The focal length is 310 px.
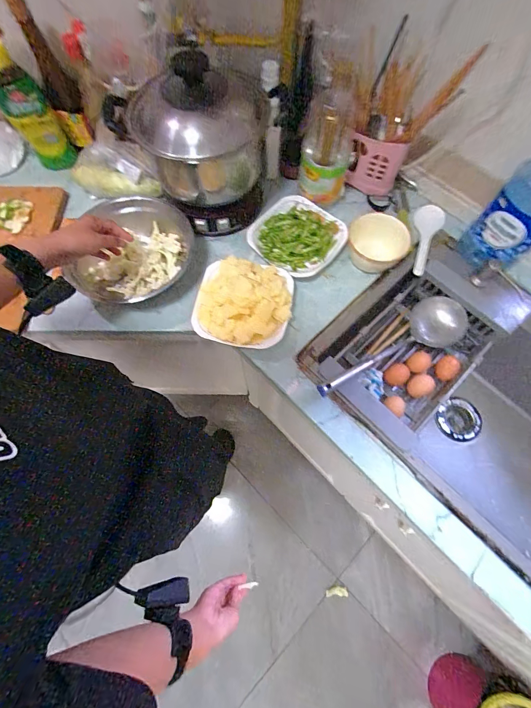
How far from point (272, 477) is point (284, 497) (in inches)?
3.49

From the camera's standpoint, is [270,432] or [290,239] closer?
[290,239]

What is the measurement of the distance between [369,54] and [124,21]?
0.468m

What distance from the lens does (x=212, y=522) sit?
1.221m

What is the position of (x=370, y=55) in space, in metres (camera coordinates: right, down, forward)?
(0.214, -0.607, 0.638)

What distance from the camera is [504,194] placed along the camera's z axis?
0.583m

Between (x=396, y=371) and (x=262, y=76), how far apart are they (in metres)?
0.636

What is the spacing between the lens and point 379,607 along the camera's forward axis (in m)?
1.132

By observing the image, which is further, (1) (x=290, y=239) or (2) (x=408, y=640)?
(2) (x=408, y=640)

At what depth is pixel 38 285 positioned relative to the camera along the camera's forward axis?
0.450m

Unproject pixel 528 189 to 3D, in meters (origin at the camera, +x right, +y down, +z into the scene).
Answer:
(0.465, -0.292, 0.555)

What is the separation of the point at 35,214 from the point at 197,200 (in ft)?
1.281

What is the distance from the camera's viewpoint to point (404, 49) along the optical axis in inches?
22.39

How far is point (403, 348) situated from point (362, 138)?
0.440 m

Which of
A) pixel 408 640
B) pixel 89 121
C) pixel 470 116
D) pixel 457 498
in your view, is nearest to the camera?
pixel 457 498

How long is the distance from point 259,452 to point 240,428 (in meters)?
0.126

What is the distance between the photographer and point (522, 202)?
557 mm

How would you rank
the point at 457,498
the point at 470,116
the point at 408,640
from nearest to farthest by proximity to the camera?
the point at 457,498
the point at 470,116
the point at 408,640

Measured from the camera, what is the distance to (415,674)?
3.369ft

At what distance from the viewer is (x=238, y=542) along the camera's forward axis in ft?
3.929

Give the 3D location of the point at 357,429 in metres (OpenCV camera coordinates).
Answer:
(0.162, 0.134, 0.554)

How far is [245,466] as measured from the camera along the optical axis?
1279 millimetres
